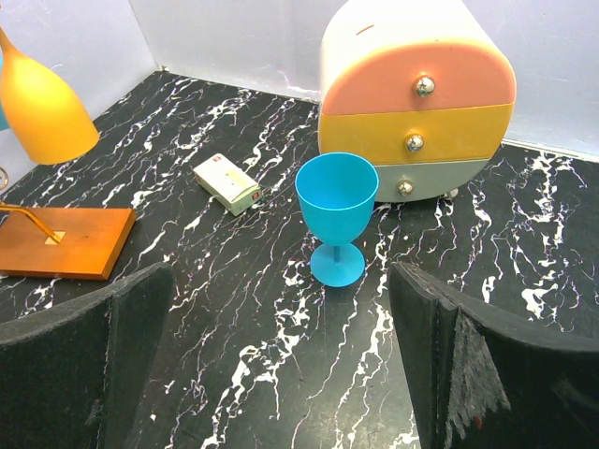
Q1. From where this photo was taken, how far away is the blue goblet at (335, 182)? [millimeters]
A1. 423

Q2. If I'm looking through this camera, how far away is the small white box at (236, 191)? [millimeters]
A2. 560

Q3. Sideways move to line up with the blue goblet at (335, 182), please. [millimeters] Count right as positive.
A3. 52

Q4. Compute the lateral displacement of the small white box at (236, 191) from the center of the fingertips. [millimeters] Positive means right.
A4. -83

